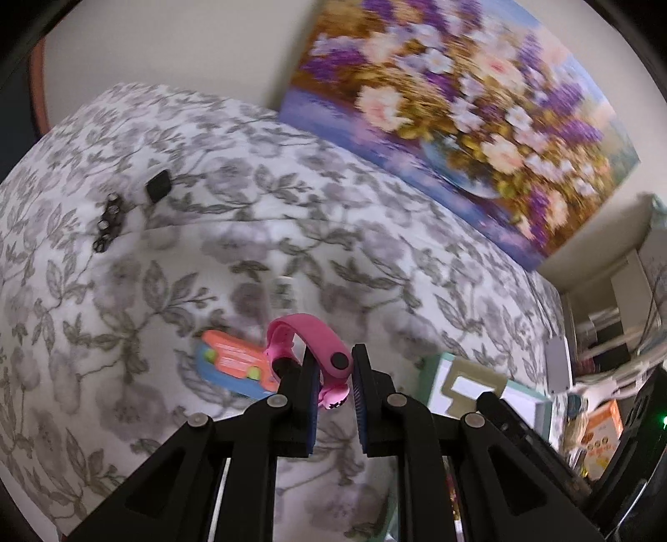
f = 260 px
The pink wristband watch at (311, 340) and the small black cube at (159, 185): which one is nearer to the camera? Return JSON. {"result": "pink wristband watch"}
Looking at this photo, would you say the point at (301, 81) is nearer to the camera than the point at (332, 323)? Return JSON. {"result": false}
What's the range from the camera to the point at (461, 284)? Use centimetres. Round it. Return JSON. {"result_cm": 33}
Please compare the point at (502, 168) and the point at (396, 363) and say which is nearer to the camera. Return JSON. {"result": "point at (396, 363)"}
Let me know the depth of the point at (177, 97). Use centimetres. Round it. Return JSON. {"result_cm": 32}
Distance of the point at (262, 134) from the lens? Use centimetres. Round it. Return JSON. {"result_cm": 33}
